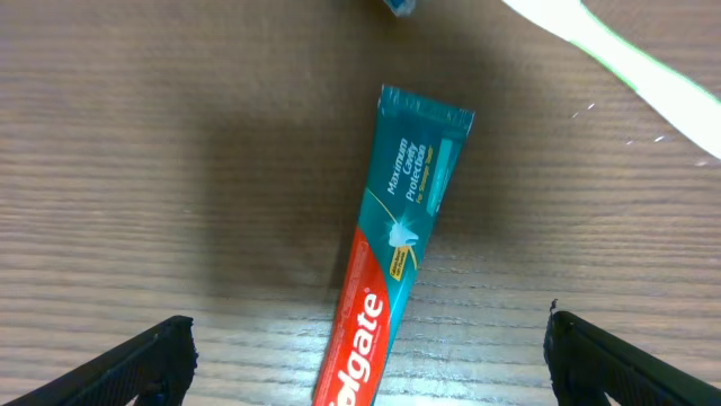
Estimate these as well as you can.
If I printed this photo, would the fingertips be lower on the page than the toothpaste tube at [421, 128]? Yes
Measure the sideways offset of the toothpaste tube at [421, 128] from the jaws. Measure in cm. Right 2.1 cm
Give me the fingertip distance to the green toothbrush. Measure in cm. Approximately 13.9 cm
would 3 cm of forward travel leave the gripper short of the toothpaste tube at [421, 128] Yes
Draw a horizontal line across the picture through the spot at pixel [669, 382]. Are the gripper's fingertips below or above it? Above
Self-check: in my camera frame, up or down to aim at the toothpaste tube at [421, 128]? Up
